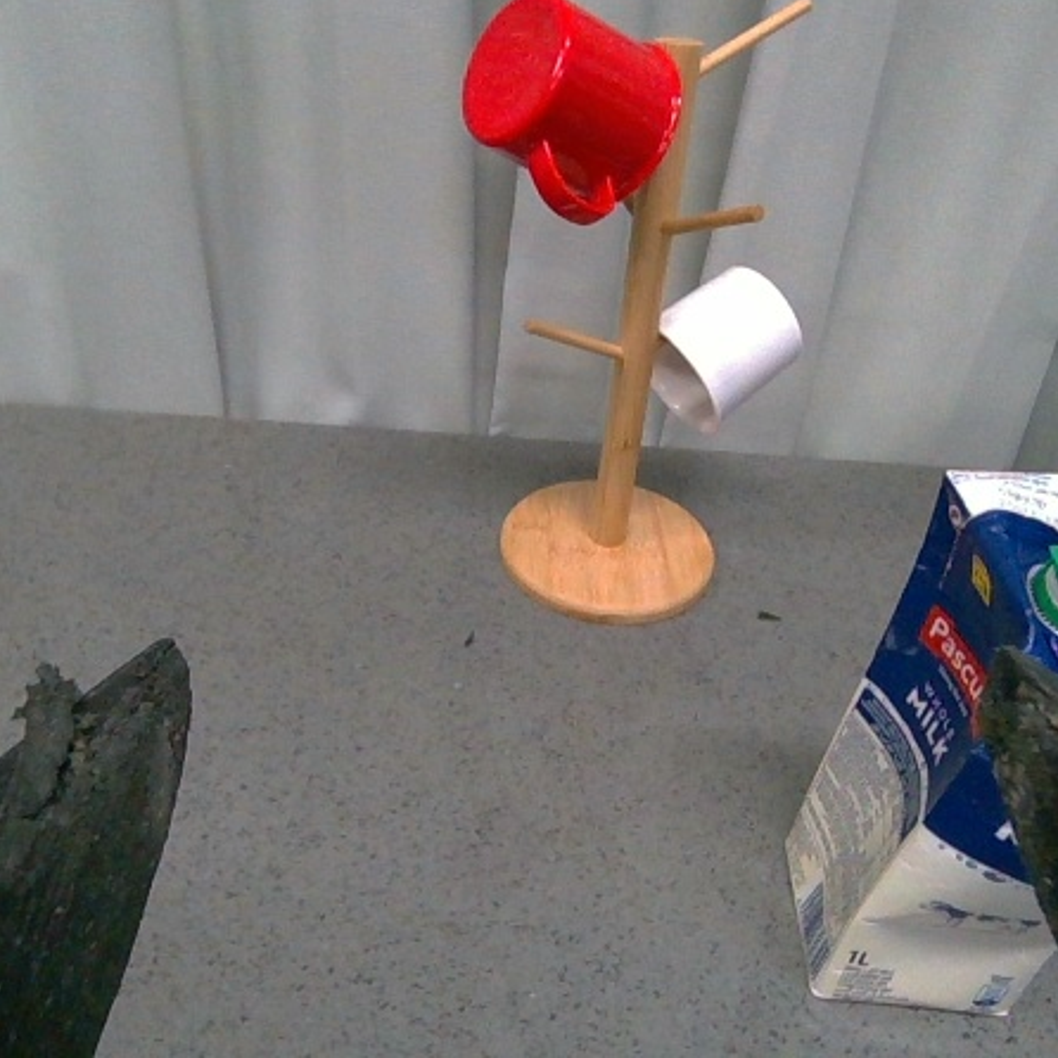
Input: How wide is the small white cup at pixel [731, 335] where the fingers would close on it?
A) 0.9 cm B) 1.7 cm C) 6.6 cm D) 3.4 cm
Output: C) 6.6 cm
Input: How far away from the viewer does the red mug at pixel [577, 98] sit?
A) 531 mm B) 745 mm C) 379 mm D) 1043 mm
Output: C) 379 mm
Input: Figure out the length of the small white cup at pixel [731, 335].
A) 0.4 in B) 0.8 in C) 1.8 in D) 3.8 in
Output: D) 3.8 in
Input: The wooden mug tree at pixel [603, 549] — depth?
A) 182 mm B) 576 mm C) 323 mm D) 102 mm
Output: B) 576 mm
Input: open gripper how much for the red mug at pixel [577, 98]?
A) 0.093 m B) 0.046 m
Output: A) 0.093 m
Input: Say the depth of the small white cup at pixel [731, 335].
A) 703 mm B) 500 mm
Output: B) 500 mm
